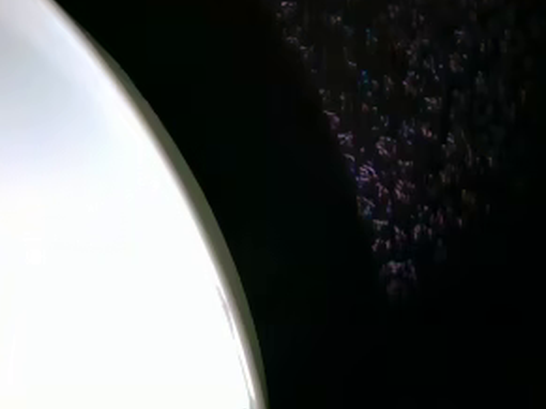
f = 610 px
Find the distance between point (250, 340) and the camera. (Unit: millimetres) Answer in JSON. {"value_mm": 87}
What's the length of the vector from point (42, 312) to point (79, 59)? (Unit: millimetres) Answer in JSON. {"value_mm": 45}
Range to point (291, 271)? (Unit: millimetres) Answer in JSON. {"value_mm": 93}
